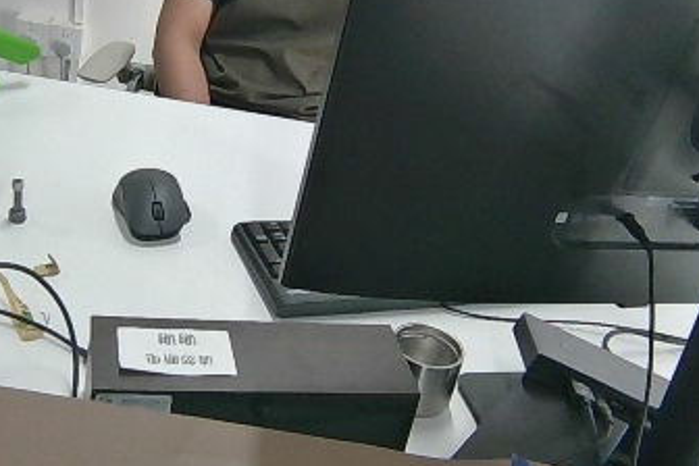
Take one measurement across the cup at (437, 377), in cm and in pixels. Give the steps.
Actual size: about 6.5 cm
Edge pixels: (424, 326), (445, 406)
Apparent size = sqrt((445 - 424)^2 + (406 - 326)^2) = 83 px
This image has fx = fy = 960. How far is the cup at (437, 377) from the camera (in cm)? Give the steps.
Distance = focal length * actual size / apparent size = 960 * 6.5 / 83 = 75.2 cm
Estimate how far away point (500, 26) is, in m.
0.549
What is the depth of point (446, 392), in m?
0.742
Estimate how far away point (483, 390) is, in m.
0.779
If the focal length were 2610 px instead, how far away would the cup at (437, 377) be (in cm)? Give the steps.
Distance = focal length * actual size / apparent size = 2610 * 6.5 / 83 = 204.4 cm
